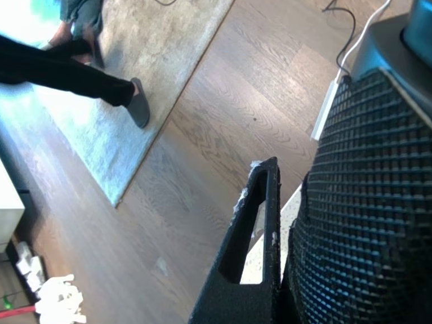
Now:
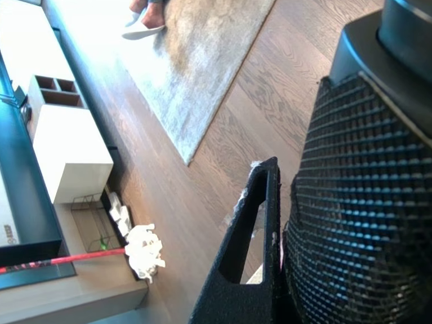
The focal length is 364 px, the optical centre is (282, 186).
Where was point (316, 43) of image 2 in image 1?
[253, 82]
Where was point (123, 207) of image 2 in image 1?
[35, 257]
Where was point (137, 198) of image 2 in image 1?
[53, 246]
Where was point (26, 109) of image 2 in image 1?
out of view
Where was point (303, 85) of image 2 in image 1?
[240, 121]
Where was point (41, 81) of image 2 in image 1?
out of view
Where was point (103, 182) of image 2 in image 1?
[10, 230]
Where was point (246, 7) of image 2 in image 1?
[180, 47]
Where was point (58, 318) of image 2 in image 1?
out of view
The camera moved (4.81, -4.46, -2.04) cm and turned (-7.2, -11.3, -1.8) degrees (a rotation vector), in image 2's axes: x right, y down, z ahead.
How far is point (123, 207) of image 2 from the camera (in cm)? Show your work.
In image 1: (35, 257)
Lens distortion: small
With the camera's turn undone = (35, 257) rotated by (7.2, 11.3, 1.8) degrees = (130, 200)
Disparity in x = 130 - 123 = 7 px, too small to triangulate
Estimated depth ≈ 268.9 cm
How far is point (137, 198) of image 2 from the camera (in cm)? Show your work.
In image 1: (53, 246)
Lens distortion: small
With the camera's turn undone = (53, 246) rotated by (7.2, 11.3, 1.8) degrees = (144, 191)
Disparity in x = 144 - 137 = 7 px, too small to triangulate
Estimated depth ≈ 257.1 cm
